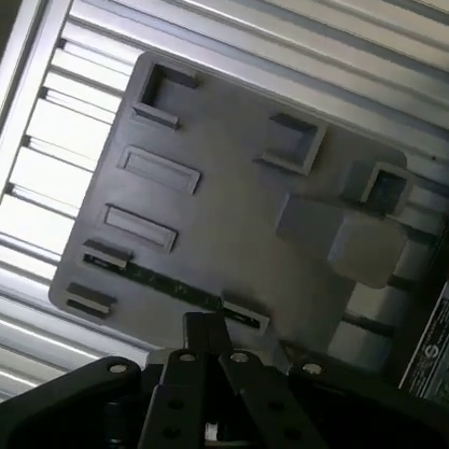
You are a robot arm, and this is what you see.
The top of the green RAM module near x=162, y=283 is 0.027m above the work surface.
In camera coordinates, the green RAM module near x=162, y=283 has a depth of 0.308m.
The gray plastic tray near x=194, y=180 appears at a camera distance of 0.310m.
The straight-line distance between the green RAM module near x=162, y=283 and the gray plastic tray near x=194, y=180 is 0.079m.
